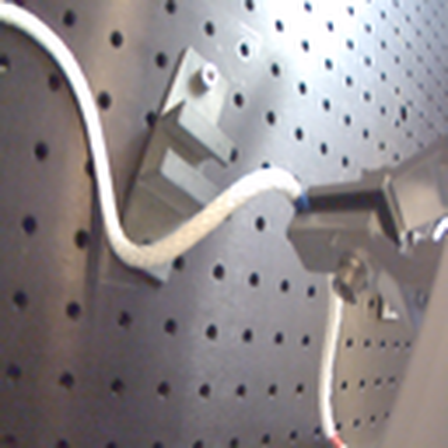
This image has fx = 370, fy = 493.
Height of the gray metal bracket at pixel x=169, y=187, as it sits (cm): 2.8
